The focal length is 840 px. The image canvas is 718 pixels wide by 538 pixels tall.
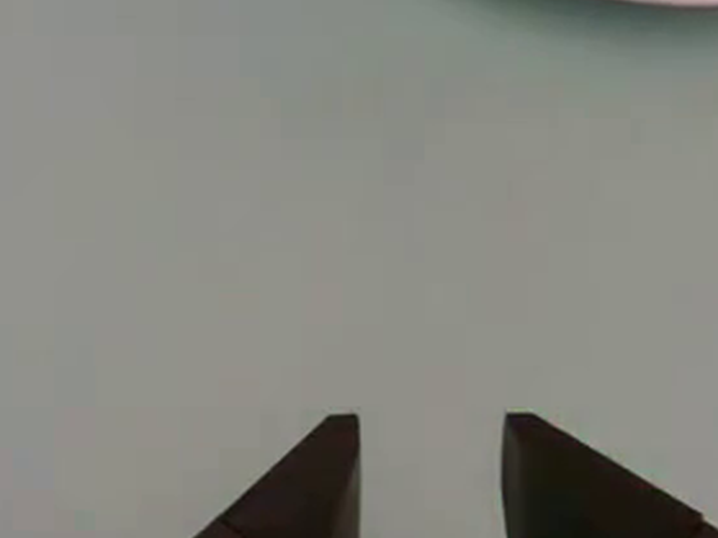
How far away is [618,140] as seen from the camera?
22.0cm

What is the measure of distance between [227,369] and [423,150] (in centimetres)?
7.3

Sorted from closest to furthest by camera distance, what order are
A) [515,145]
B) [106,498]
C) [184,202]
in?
[106,498], [184,202], [515,145]

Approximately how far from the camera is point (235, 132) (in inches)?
7.54

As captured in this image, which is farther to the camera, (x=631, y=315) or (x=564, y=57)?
(x=564, y=57)

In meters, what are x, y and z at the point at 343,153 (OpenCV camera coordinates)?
(-0.004, -0.027, 0.197)

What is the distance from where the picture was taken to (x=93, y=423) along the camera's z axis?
6.26 inches

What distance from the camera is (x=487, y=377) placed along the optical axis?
184 millimetres

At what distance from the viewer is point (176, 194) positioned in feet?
0.596

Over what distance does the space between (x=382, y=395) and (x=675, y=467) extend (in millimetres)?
70

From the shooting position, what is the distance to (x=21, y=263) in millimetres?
167

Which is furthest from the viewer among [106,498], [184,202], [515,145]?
[515,145]

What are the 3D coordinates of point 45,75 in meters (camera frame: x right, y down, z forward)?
(-0.070, -0.043, 0.185)

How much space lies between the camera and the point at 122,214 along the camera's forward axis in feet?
0.581

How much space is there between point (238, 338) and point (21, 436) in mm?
46

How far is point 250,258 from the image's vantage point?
0.181 metres

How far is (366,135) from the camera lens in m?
0.200

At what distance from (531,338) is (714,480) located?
53 mm

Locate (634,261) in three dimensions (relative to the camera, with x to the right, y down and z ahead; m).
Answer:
(0.068, -0.002, 0.206)

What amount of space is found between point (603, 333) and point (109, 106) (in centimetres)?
12.5

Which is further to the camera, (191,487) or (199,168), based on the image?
(199,168)

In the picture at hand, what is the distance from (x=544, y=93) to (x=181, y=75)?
9.3 cm
